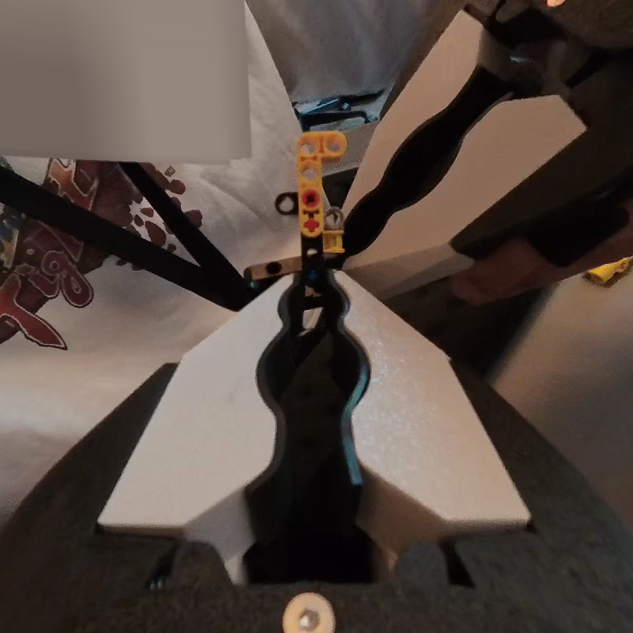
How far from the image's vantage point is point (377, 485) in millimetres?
69

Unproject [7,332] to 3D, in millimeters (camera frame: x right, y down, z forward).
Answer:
(-157, 9, 220)

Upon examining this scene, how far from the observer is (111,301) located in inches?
9.91

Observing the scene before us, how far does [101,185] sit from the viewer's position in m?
0.235

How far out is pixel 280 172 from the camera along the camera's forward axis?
0.313 metres

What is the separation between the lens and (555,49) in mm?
121

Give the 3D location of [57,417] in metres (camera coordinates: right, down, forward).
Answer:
(-0.136, 0.054, 0.226)

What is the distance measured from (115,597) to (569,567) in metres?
0.060

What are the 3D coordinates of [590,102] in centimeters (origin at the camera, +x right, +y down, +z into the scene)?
(6.2, -4.8, 9.9)

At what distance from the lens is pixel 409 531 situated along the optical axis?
0.065 meters

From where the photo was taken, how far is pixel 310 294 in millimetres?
146

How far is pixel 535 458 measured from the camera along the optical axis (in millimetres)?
73

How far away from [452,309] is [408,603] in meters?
0.195

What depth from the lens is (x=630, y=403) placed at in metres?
0.178
